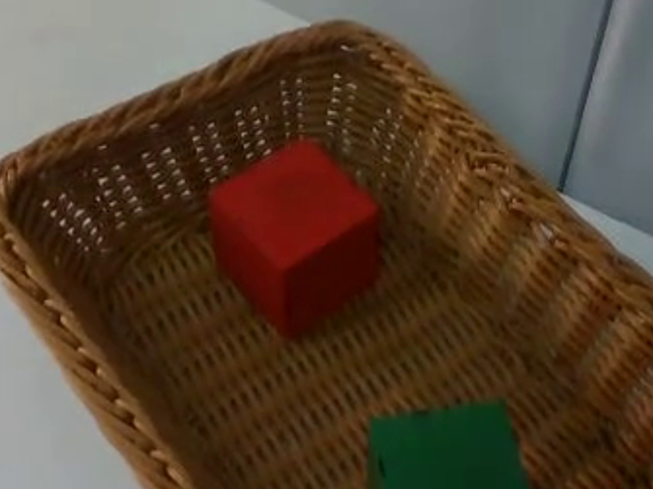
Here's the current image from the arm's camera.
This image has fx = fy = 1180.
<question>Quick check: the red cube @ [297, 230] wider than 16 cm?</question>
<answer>no</answer>
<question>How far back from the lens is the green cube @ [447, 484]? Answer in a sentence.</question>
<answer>The estimated depth of the green cube @ [447, 484] from the camera is 16 in.</answer>
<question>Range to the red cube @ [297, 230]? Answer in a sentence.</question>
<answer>From the lens, the red cube @ [297, 230] is about 18 in away.</answer>
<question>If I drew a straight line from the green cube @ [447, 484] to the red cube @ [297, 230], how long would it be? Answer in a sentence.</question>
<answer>A string stretched from the green cube @ [447, 484] to the red cube @ [297, 230] would measure 5 in.</answer>
